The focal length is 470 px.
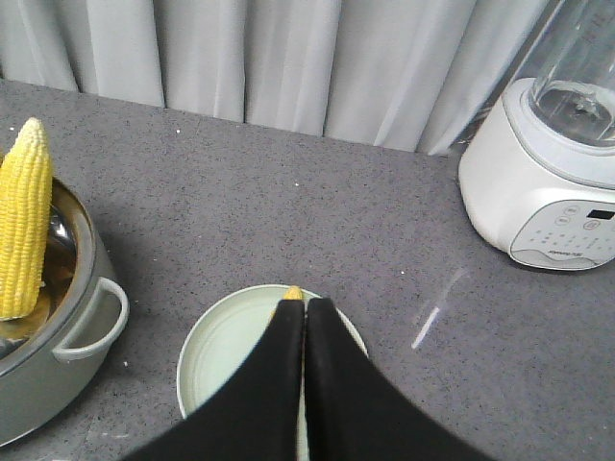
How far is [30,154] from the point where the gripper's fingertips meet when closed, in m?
0.39

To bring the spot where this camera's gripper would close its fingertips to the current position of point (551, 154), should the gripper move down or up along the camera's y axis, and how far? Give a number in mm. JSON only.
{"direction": "up", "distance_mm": 101}

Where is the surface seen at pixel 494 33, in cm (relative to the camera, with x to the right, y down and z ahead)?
(24.1, -23.8, 62.6)

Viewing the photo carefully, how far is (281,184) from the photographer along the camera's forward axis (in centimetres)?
69.4

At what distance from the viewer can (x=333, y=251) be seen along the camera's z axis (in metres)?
0.63

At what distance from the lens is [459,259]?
2.158ft

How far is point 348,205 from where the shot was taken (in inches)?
27.15

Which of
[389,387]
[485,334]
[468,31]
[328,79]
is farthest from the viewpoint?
[328,79]

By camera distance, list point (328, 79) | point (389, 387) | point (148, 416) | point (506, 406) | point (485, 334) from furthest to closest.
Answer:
point (328, 79) > point (485, 334) > point (506, 406) > point (148, 416) > point (389, 387)

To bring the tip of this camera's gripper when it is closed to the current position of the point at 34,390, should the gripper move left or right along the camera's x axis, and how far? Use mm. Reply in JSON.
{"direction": "left", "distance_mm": 216}

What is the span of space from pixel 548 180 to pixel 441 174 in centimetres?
22.5

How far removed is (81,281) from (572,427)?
52.8 cm

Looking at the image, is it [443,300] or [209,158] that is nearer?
[443,300]

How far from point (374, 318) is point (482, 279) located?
0.17 metres

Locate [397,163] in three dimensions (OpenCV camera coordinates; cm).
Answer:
(14.1, -8.4, 76.4)

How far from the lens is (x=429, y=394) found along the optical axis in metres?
0.53

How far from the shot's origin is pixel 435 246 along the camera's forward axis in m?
0.67

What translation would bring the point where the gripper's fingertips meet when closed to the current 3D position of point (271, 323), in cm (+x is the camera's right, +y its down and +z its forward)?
(-0.8, -0.7, -1.9)

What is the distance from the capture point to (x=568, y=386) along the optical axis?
56.2 cm

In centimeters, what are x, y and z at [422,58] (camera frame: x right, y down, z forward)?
(15.3, -21.4, 64.8)

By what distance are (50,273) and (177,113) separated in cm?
34.9

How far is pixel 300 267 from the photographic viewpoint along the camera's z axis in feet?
1.99

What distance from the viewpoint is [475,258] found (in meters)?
0.66

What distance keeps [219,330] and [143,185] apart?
0.25 meters

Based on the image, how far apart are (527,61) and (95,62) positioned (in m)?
0.60

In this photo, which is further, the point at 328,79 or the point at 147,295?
the point at 328,79

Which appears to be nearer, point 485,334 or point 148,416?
point 148,416
